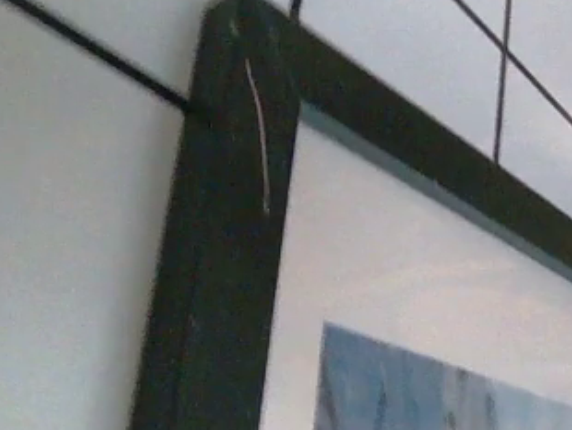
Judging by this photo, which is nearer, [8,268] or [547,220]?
[8,268]

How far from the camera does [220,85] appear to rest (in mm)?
164

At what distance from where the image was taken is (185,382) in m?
0.14

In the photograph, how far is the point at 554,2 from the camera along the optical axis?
321mm

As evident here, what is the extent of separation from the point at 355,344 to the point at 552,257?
0.371 feet

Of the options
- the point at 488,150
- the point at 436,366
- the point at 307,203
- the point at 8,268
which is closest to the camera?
the point at 8,268

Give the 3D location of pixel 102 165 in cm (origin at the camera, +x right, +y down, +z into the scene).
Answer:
(-3.6, -1.0, 15.3)

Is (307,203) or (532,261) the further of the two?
(532,261)

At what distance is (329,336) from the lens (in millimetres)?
186

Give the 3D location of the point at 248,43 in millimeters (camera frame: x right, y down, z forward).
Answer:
(-8, -38, 171)

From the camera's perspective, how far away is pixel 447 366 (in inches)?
8.53

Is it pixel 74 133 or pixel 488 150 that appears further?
pixel 488 150

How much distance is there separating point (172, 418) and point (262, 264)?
4.0cm

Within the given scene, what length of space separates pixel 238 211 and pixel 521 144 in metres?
0.15

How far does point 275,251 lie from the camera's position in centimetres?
16.6

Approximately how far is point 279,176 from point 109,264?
0.04 m

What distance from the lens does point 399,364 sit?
201 millimetres

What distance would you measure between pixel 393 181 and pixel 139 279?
0.09m

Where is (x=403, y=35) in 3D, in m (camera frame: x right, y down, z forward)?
(0.038, -0.057, 0.235)

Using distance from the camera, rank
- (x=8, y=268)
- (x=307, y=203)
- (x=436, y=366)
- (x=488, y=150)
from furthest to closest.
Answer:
(x=488, y=150) → (x=436, y=366) → (x=307, y=203) → (x=8, y=268)

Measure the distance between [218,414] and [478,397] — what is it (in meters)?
0.11

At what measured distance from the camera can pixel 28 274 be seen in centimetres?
13.8

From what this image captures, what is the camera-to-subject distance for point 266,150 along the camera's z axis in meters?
0.17
